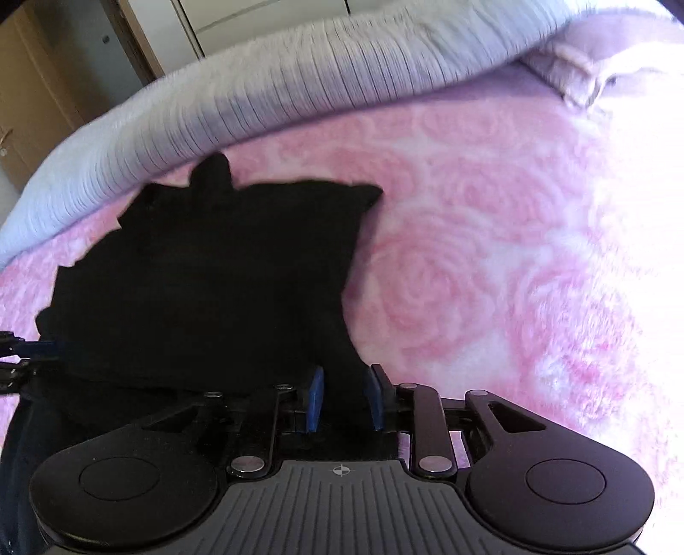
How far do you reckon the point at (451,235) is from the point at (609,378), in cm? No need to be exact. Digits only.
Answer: 17
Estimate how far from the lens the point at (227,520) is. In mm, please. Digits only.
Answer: 40
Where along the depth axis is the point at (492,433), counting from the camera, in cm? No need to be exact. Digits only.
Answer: 7
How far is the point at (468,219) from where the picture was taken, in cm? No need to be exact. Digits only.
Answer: 25
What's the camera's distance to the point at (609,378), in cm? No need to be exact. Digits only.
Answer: 15
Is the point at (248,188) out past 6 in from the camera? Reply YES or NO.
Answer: YES.
